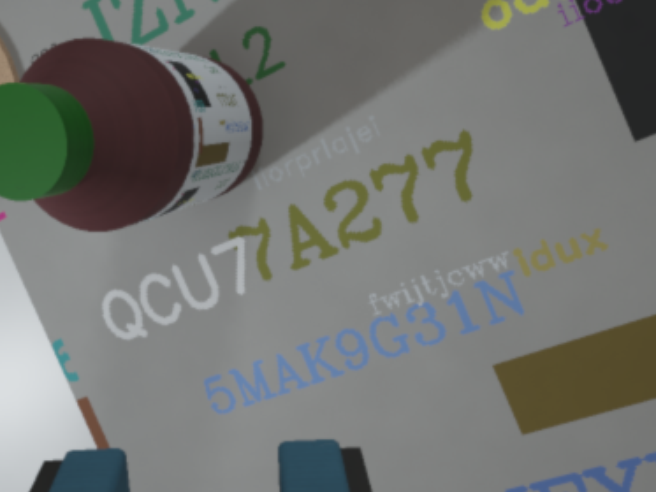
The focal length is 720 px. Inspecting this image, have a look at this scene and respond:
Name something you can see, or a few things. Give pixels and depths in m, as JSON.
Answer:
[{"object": "bottle", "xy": [115, 134], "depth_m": 0.191}]

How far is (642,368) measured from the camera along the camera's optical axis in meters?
0.272

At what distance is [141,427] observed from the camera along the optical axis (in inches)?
12.66

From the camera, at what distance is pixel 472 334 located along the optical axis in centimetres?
28.2

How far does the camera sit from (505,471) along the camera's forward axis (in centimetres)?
29.0

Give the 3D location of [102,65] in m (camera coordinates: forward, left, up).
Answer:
(0.196, 0.063, 0.051)

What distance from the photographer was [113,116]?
19.1 centimetres

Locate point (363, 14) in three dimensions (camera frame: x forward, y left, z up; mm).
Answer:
(269, -13, 86)

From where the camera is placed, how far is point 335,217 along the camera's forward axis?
0.936 ft

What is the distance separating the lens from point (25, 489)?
343mm

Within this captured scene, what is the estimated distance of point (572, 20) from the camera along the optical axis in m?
0.255
